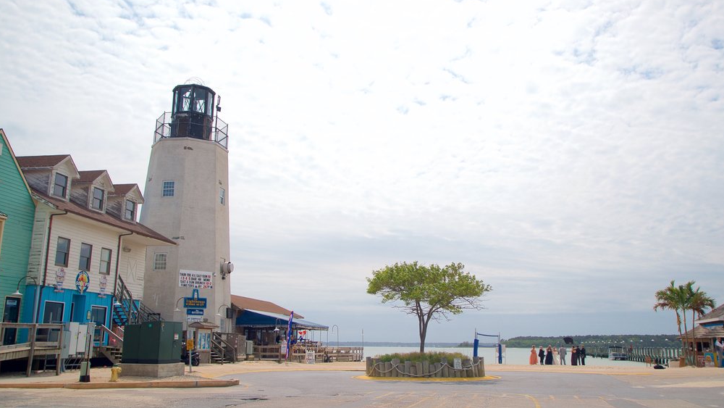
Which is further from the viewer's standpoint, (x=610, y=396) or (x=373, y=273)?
(x=373, y=273)

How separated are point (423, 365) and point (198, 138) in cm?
2608

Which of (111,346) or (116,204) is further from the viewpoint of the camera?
(116,204)

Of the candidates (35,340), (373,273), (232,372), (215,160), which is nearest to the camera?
(35,340)

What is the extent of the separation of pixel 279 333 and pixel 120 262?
60.0 feet

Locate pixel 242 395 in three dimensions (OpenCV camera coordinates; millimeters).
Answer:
(-3467, 5565, 16703)

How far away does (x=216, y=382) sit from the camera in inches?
774

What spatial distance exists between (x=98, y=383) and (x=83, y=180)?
1723cm

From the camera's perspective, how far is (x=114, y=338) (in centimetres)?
2993

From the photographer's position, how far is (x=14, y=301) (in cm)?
2607

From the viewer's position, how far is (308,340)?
177ft

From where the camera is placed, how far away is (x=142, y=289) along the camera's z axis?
36196 millimetres

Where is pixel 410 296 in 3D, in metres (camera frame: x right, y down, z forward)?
(2.70, 5.08, 31.62)

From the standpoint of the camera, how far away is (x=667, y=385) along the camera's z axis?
22742mm

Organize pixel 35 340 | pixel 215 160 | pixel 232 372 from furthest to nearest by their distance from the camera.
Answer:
pixel 215 160 → pixel 232 372 → pixel 35 340

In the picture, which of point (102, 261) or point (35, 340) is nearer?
point (35, 340)

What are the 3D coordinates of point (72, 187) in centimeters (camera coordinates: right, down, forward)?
(-1590, -92, 3154)

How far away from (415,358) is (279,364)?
14.2 meters

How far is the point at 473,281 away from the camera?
1256 inches

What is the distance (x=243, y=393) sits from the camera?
17.4m

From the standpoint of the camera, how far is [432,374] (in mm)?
26231

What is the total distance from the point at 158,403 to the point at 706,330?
3877 centimetres

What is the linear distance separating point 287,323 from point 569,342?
23.8m
